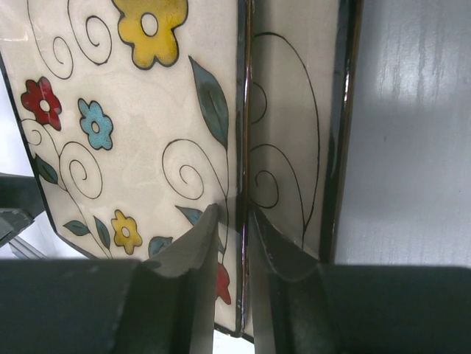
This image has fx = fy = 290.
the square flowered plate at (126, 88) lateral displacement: 0.058 metres left
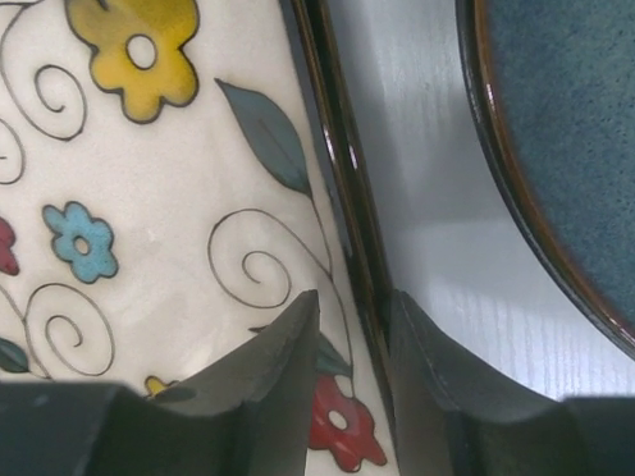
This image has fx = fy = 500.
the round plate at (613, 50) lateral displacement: 0.057 metres right
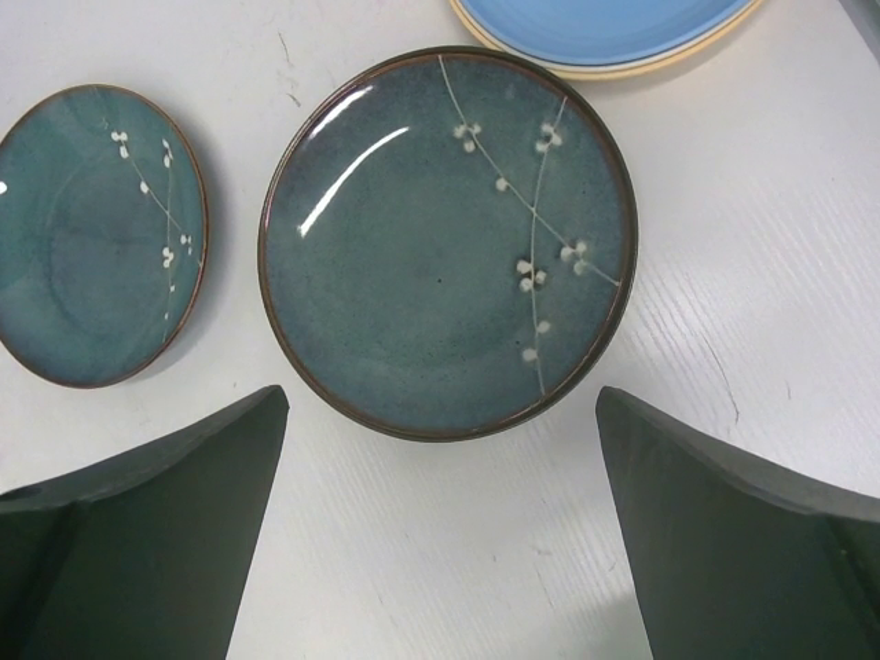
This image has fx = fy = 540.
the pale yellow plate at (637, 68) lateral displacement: 0.103 metres right
